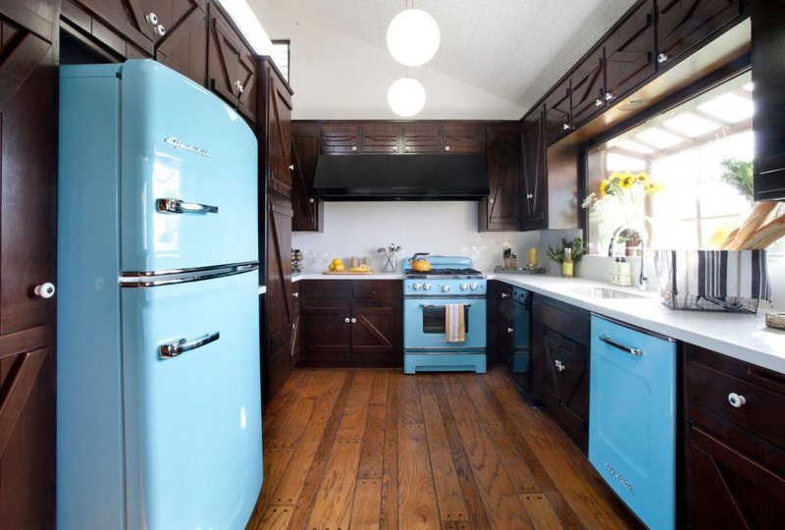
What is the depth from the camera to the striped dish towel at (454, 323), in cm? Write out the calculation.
Edge pixels: (454, 303), (455, 343)
Physical size across the view ≈ 36.8 cm
Apparent size = √((455 − 454)² + (343 − 303)²) = 40 px
Focal length ≈ 340 px
Distance = focal length × physical size / apparent size = 340 × 36.8 / 40 = 312.8 cm
